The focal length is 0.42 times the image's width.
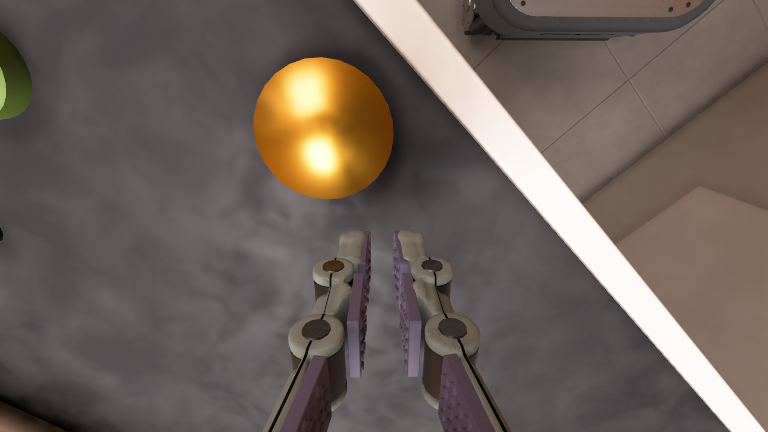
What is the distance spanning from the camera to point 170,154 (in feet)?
0.56

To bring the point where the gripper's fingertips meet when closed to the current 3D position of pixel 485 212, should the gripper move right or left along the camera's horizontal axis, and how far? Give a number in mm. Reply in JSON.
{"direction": "right", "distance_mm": 56}

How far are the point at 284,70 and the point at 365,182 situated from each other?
60 millimetres

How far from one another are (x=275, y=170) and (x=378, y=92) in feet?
0.20

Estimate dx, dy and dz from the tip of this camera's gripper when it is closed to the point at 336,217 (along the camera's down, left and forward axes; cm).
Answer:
(-2.3, 2.5, 4.6)

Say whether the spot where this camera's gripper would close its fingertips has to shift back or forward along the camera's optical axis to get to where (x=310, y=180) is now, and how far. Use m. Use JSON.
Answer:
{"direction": "forward", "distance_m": 0.019}

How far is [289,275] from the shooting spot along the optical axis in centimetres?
19.9

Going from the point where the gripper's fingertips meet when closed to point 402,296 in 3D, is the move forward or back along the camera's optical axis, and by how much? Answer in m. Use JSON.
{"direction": "back", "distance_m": 0.027}

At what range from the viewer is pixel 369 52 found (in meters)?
0.15

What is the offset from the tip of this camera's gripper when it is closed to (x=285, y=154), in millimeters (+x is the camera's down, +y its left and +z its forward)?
(-51, 43, 13)

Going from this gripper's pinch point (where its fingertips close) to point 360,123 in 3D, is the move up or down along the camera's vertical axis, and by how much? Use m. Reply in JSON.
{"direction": "up", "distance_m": 0.064}

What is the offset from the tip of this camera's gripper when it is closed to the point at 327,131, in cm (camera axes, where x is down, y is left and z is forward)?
(-6.0, 2.4, 0.7)

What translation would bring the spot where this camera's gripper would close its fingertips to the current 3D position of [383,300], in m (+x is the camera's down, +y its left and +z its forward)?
(0.028, 0.000, 0.069)

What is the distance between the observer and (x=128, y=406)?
0.24m

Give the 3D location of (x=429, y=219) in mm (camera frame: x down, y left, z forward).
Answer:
(2, -25, 186)

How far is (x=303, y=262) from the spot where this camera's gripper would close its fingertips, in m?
0.07

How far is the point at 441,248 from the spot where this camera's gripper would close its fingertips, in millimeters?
65

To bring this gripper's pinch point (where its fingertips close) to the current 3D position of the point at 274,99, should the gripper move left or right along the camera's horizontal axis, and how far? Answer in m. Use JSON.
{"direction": "left", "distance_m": 0.047}

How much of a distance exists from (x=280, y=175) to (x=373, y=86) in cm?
6.0

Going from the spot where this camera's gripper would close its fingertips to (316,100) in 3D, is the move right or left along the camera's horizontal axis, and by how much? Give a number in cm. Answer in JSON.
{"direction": "left", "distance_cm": 2.8}
